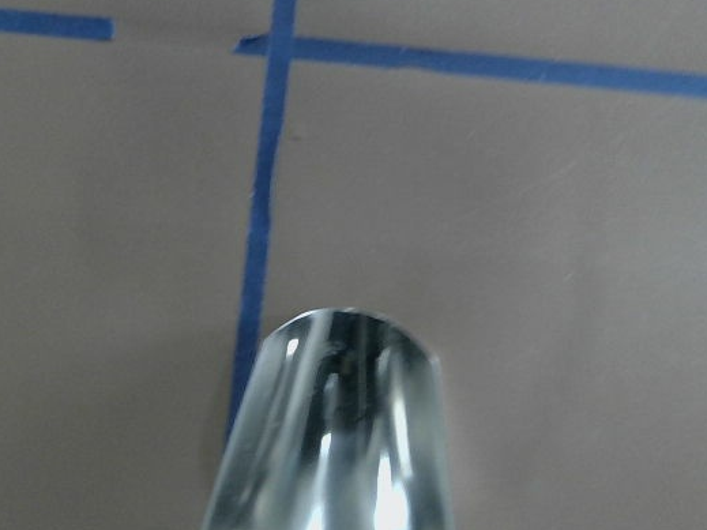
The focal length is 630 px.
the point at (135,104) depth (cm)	27
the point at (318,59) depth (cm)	27
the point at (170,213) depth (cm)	27
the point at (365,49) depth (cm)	27
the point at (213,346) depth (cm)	28
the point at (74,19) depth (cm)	27
